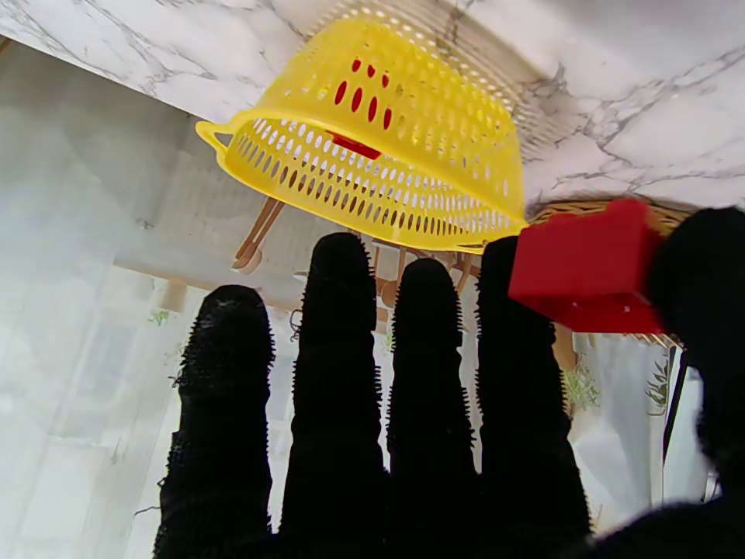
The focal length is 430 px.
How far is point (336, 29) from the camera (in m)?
0.194
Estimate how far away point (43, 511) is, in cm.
47.8
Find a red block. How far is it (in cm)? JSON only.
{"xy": [583, 253], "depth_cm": 8.4}
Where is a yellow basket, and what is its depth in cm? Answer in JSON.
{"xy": [366, 99], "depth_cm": 17.0}
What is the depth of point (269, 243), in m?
0.653
